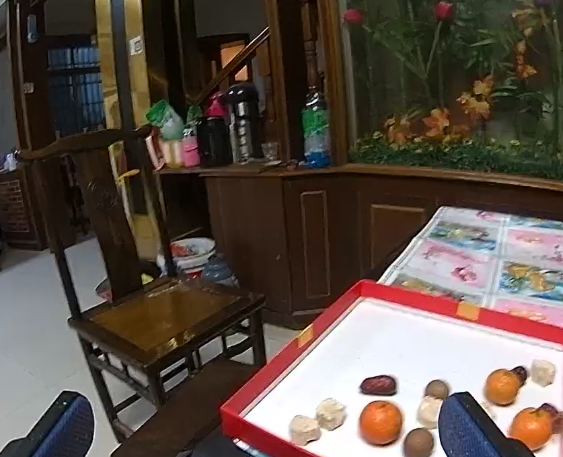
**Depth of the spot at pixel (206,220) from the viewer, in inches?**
The spot at pixel (206,220) sits about 95.7 inches away.

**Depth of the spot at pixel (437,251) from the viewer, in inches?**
The spot at pixel (437,251) sits about 25.7 inches away.

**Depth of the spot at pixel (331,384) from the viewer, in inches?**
The spot at pixel (331,384) sits about 13.6 inches away.

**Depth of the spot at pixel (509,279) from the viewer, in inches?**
The spot at pixel (509,279) sits about 21.6 inches away.

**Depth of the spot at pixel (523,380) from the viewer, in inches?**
The spot at pixel (523,380) sits about 12.4 inches away.

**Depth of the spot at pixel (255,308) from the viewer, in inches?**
The spot at pixel (255,308) sits about 44.1 inches away.

